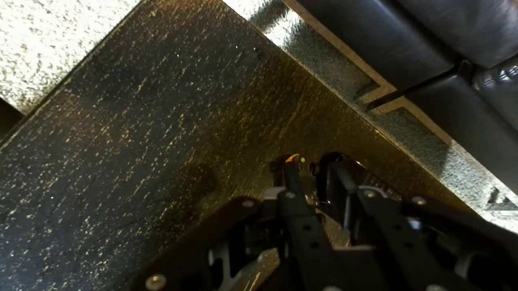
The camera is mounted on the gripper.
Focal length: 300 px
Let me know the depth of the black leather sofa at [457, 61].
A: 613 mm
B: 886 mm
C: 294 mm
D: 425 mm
A
